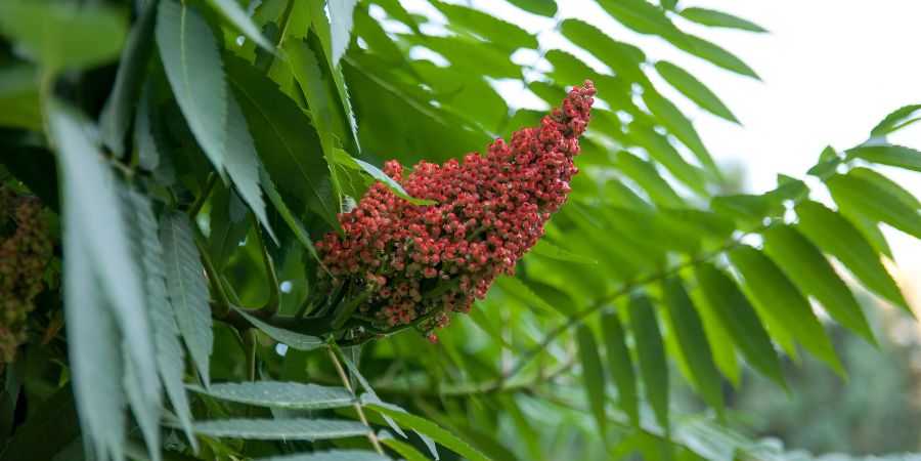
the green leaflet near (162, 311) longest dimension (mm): 100
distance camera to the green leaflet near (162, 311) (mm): 554
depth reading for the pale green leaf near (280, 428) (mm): 597
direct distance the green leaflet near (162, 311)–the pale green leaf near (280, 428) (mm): 78
